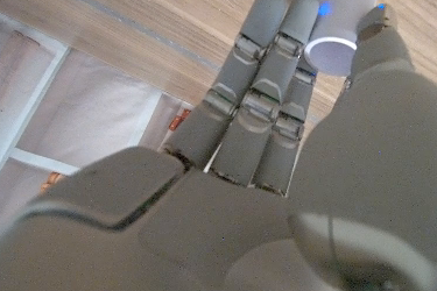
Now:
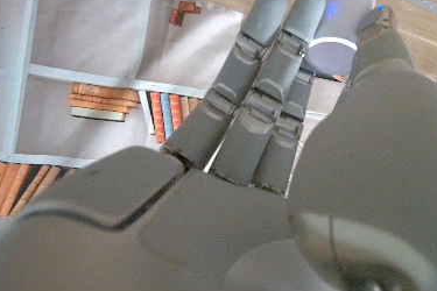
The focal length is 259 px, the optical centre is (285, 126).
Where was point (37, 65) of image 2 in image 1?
[22, 150]
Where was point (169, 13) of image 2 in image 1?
[171, 119]
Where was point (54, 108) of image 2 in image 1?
[21, 196]
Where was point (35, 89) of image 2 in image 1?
[10, 173]
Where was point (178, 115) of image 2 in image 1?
hidden
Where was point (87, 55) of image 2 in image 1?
[76, 147]
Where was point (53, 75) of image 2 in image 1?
[34, 162]
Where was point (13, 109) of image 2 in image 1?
out of view
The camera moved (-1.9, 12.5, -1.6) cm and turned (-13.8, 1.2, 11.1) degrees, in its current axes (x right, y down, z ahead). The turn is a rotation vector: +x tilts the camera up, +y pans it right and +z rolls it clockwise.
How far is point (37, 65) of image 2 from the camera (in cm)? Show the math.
In image 1: (22, 150)
Lens distortion: small, but non-square pixels can throw off triangulation
Depth ≈ 48.1 cm
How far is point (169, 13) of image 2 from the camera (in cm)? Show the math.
In image 1: (171, 119)
Lens distortion: small, but non-square pixels can throw off triangulation
Depth ≈ 54.6 cm
